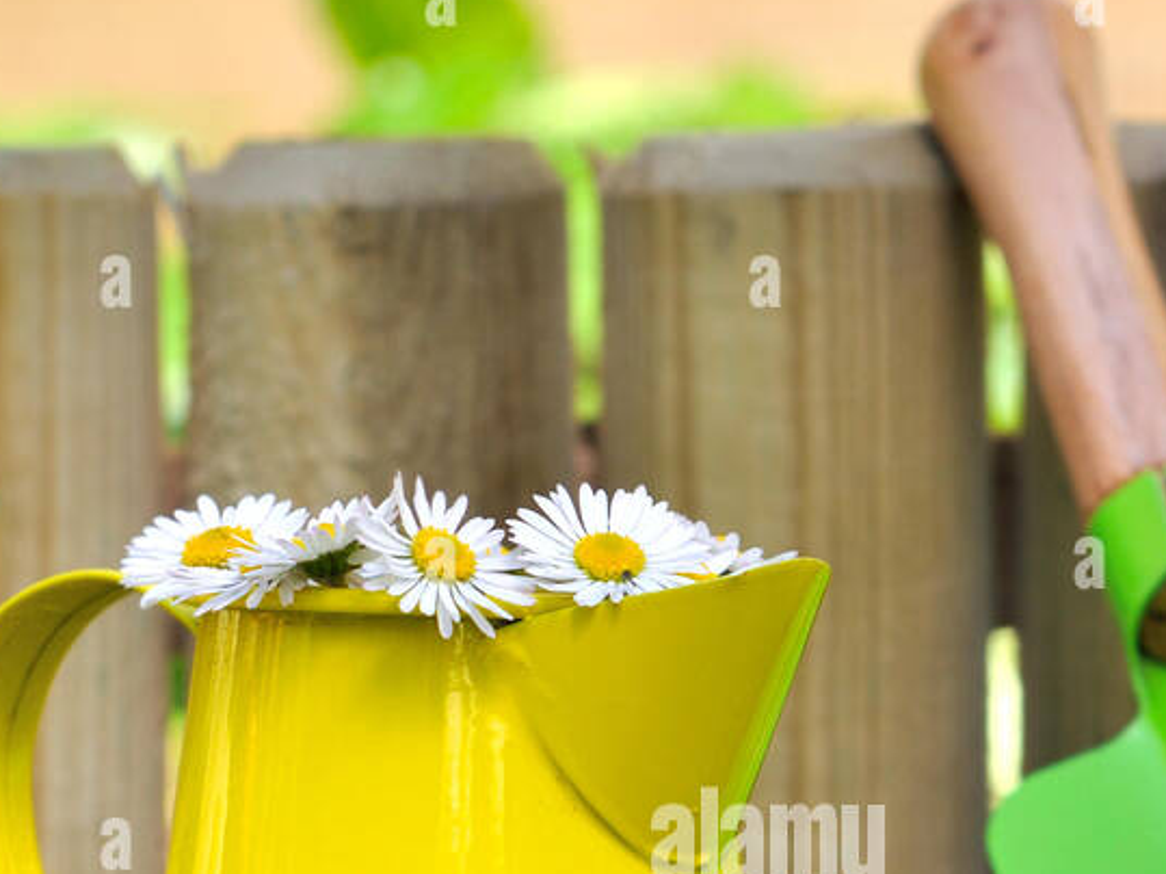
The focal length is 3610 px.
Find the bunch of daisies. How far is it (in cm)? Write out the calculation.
Position in the image: (429, 552)
Endpoints: (124, 557), (784, 557)
Apparent span = 784 - 124 = 660 px
Real span: about 8.2 cm
Distance from the camera = focal length * real span / apparent span = 3610 * 8.2 / 660 = 44.9 cm
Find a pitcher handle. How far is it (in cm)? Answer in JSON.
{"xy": [11, 857], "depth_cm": 48.1}
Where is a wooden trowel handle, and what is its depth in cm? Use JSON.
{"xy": [1093, 314], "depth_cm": 55.0}
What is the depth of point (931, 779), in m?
0.595
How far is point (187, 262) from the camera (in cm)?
58.9
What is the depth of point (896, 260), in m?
0.582
